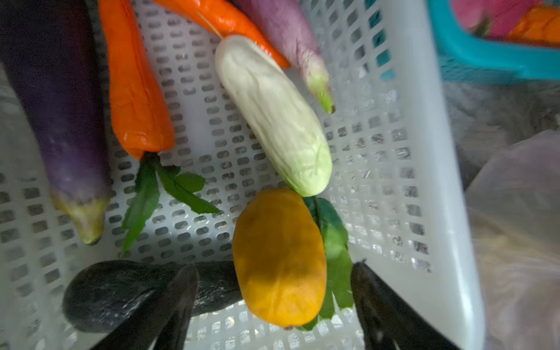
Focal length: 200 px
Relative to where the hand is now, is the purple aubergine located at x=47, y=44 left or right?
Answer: Left, as far as I can tell.
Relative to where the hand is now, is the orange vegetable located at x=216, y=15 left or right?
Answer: Left, as far as I can tell.
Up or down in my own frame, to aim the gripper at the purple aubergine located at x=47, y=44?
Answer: It's up in the gripper's frame.
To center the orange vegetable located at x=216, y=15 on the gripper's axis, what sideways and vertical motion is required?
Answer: You'd move 1.6 in to the left and 4.5 in up.
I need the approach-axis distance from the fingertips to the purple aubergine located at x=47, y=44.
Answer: Still 3.0 in.
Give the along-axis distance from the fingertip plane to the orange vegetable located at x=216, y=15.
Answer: About 4.7 in along the axis.
